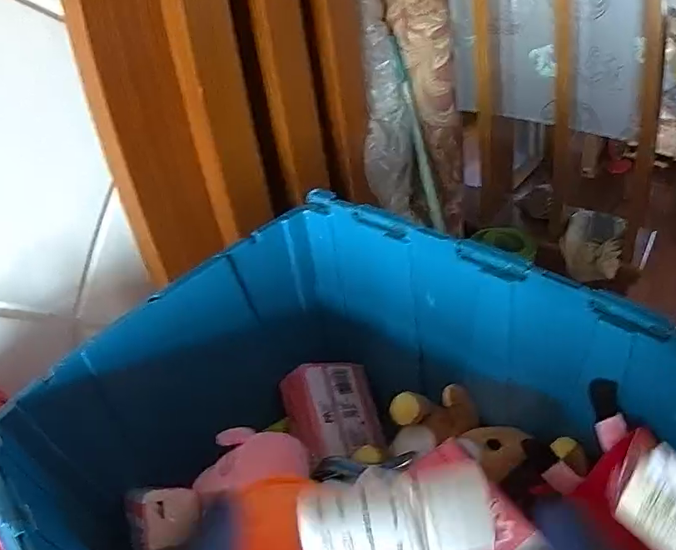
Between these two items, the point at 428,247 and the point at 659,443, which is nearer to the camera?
the point at 659,443

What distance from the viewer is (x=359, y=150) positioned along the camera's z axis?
0.983m

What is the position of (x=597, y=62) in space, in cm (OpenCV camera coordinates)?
(60.9, -55.0, 106.7)

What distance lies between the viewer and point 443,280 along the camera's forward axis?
17.11 inches

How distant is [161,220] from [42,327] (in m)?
0.251

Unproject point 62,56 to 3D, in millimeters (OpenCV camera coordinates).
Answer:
(-402, -335, 623)

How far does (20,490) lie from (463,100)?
132.3 centimetres

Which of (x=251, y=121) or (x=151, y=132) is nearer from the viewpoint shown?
(x=151, y=132)

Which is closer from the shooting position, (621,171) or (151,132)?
(151,132)

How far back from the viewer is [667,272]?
2.072m

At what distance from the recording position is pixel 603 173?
9.433 feet

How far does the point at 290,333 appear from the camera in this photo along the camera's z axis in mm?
555

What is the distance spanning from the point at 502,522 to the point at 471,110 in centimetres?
124.6

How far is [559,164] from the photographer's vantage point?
4.037ft

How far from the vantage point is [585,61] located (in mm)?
1081

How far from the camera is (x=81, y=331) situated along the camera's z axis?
2.490 feet

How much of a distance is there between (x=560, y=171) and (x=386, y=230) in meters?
0.970

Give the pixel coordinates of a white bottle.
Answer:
[398,529]

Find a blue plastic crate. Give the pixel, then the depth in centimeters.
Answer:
(473, 304), 41.8 centimeters
